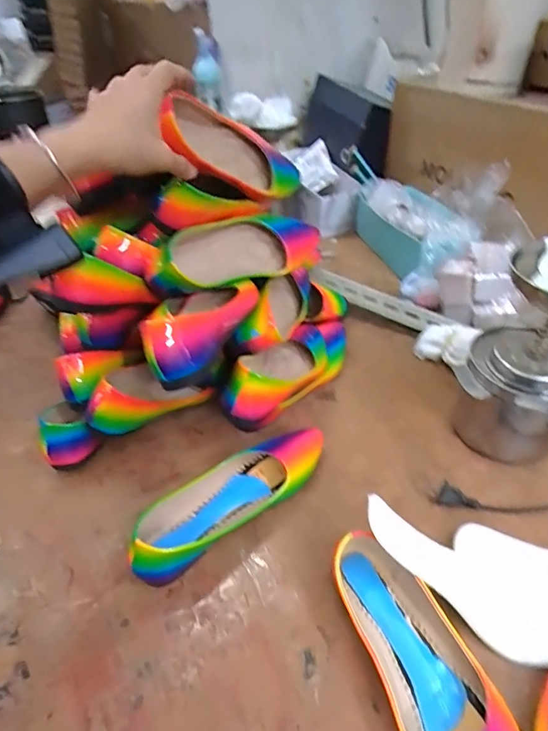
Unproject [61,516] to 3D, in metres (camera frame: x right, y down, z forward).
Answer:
(-0.243, 0.176, 0.495)

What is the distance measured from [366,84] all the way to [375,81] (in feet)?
0.09

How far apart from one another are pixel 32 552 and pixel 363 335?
55.0 centimetres

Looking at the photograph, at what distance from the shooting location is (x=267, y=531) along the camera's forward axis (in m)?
0.46

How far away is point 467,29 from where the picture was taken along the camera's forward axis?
2.574 feet

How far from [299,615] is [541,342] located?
0.38 m

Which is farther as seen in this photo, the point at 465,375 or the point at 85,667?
the point at 465,375

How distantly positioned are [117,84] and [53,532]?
457mm

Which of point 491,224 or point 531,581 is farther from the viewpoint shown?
point 491,224

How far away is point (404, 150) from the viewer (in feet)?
3.40

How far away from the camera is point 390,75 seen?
3.826 feet

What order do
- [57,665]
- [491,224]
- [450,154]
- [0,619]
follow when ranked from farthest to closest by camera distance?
[450,154] → [491,224] → [0,619] → [57,665]

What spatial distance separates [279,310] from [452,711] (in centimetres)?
50.0

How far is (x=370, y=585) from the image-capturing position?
0.39 metres

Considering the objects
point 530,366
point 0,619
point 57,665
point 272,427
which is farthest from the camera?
point 272,427

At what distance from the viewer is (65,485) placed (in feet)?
1.72

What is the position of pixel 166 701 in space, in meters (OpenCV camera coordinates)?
(-0.090, 0.282, 0.339)

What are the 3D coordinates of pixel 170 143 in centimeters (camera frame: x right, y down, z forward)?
(-9.4, -20.3, 43.7)

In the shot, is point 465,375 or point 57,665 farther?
point 465,375

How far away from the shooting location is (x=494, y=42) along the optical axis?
2.524ft

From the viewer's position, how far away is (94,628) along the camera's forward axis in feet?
1.27

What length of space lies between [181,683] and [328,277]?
621mm

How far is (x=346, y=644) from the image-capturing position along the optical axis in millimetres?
359
